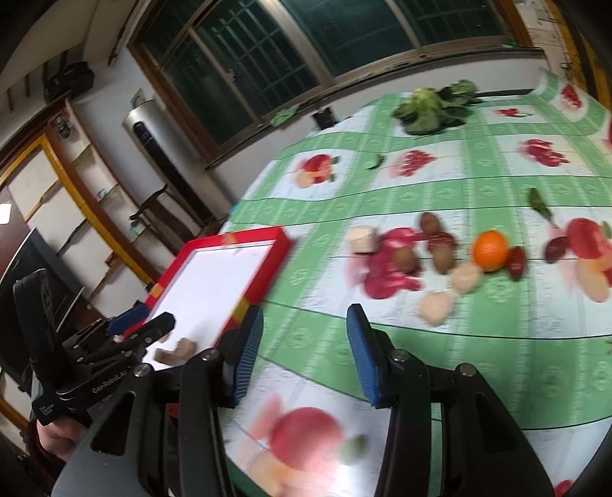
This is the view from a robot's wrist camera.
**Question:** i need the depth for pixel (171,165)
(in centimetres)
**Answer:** About 157.4 centimetres from the camera.

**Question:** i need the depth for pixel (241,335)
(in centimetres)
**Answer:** About 9.2 centimetres from the camera.

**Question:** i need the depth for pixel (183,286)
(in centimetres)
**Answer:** About 38.0 centimetres from the camera.

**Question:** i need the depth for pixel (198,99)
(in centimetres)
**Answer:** About 162.5 centimetres from the camera.

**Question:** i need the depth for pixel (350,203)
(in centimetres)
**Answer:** About 31.8 centimetres from the camera.

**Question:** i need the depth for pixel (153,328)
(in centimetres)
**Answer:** About 16.3 centimetres from the camera.

